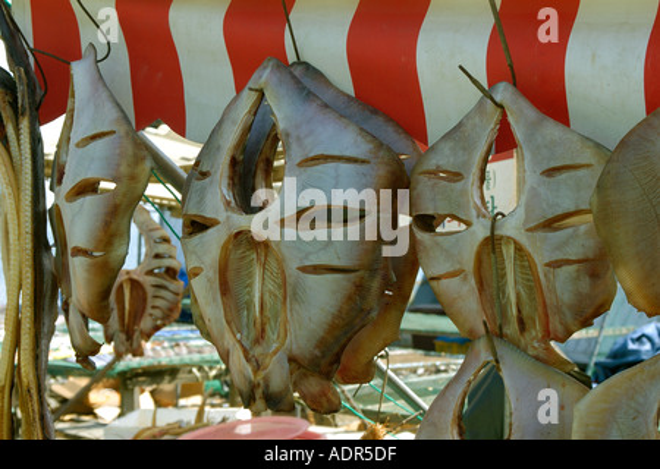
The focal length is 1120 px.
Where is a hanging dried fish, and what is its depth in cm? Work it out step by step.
Pixel: (94, 200)
Opposite edges: (85, 364), (94, 50)
Span in pixels = √((94 − 85)² + (364 − 50)²) = 314 px
True span ≈ 43.6 cm
Depth = focal length × true span ÷ span in pixels = 1120 × 43.6 ÷ 314 = 155.5 cm
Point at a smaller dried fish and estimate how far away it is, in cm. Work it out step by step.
Pixel: (145, 290)
Opposite edges: (129, 352), (162, 227)
Span in pixels = √((162 − 129)² + (352 − 227)²) = 129 px
True span ≈ 29.3 cm
Depth = focal length × true span ÷ span in pixels = 1120 × 29.3 ÷ 129 = 254.4 cm
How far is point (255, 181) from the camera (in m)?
1.489
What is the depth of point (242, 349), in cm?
143.1
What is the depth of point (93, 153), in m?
1.543
